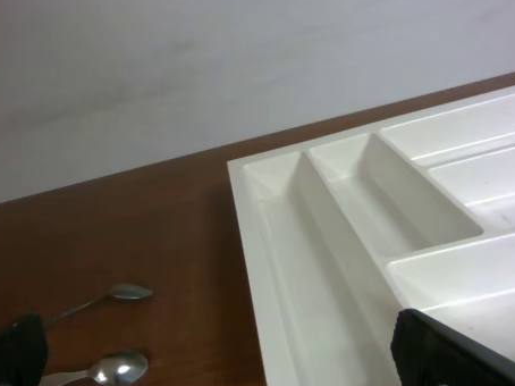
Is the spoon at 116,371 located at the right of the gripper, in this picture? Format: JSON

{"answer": false}

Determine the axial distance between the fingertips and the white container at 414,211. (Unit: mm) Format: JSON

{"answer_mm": 239}

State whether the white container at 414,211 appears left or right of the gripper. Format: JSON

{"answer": "right"}

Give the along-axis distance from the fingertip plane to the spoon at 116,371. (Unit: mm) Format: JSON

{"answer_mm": 123}

